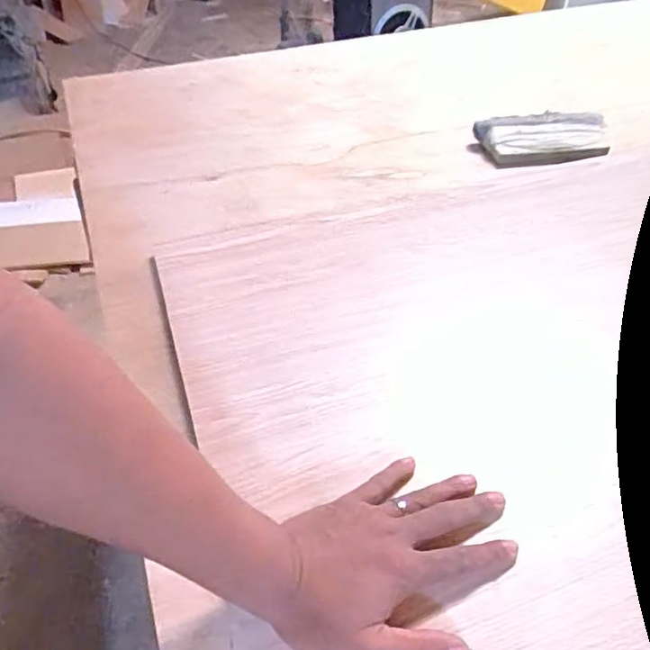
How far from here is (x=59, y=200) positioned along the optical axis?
2567 millimetres

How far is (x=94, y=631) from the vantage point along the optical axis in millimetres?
1221

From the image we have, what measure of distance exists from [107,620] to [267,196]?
0.956 m

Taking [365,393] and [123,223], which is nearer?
[365,393]

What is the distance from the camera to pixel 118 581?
129.3 centimetres

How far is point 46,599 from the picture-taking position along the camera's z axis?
50.15 inches

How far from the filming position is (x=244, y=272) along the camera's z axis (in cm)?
69.8

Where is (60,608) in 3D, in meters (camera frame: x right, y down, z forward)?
(-0.551, 0.590, 1.257)

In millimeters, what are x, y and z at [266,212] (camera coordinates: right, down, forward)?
(-77, -148, 798)

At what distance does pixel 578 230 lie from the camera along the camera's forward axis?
737mm

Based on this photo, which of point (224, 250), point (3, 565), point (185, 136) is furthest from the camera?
point (3, 565)

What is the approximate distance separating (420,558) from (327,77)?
0.956 m

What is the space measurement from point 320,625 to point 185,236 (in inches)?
20.38

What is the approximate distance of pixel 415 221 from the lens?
0.769 metres

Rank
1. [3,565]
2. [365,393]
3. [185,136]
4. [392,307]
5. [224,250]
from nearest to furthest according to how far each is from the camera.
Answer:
1. [365,393]
2. [392,307]
3. [224,250]
4. [185,136]
5. [3,565]

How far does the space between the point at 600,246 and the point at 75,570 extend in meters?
1.229

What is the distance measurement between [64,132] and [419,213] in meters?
2.151

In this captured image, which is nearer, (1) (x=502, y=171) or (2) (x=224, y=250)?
(2) (x=224, y=250)

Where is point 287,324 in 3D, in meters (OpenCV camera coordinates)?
(-0.039, 0.000, 0.628)

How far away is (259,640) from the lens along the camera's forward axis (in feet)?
1.314

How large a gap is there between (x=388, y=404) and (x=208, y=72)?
879mm

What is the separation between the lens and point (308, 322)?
2.064ft

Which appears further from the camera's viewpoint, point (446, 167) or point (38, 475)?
point (446, 167)
